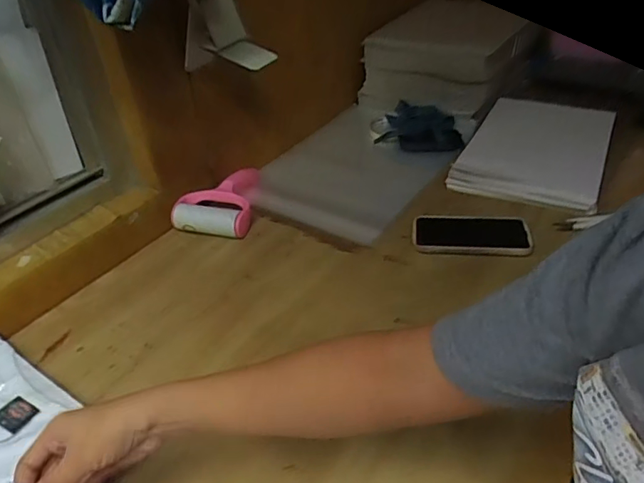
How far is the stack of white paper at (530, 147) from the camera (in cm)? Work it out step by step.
Opposite edges: (451, 166), (600, 188)
True size across the view ≈ 26.5 cm
Size in the image = √((600 - 451)² + (188 - 166)²) = 151 px
Focal length ≈ 510 px
Distance from the camera = focal length × true size / size in the image = 510 × 26.5 / 151 = 89.5 cm
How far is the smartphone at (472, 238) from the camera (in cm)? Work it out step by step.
Opposite edges: (412, 234), (532, 238)
True size across the view ≈ 17.0 cm
Size in the image = √((532 - 412)² + (238 - 234)²) = 120 px
Distance from the camera = focal length × true size / size in the image = 510 × 17.0 / 120 = 72.2 cm
